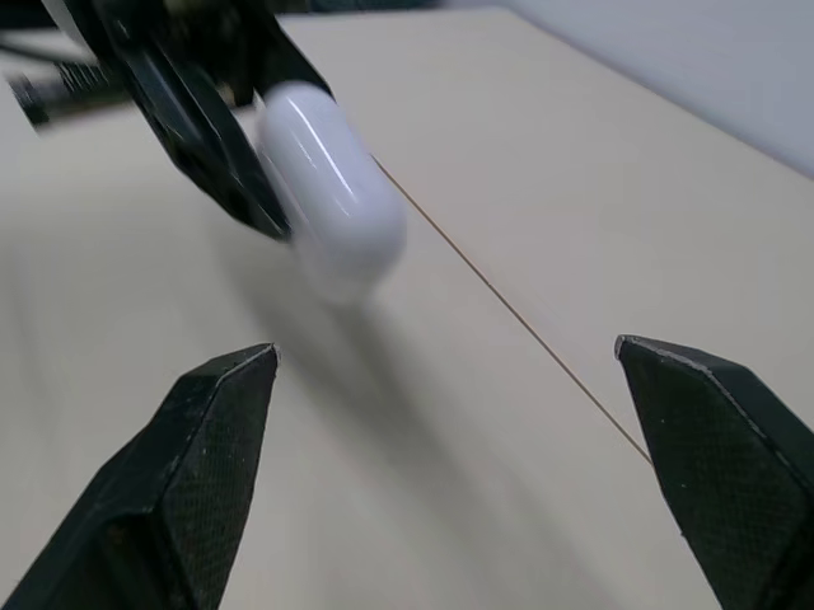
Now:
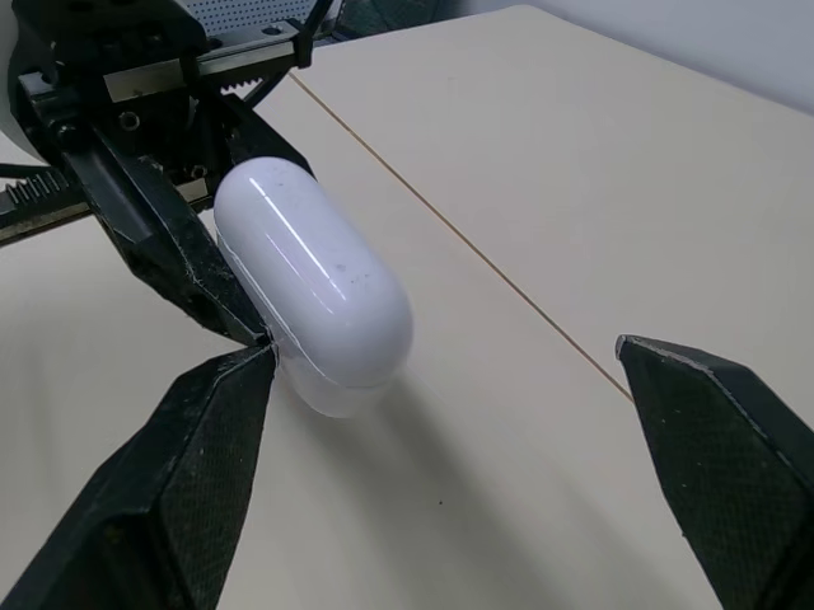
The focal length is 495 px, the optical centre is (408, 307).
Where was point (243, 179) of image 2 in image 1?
moved
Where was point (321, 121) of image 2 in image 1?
hidden
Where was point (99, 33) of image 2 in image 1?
out of view
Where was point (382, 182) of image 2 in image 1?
hidden
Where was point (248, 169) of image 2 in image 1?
moved
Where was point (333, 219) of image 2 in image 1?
moved
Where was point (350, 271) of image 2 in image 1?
moved
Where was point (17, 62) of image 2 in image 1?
out of view
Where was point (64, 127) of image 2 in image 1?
moved
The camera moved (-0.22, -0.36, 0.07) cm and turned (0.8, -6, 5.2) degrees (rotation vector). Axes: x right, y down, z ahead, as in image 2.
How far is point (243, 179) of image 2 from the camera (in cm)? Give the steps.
In image 1: it moved, so can't triangulate
Depth ≈ 9.9 cm
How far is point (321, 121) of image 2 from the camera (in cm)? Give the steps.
In image 1: hidden, so can't triangulate
Depth ≈ 49.7 cm
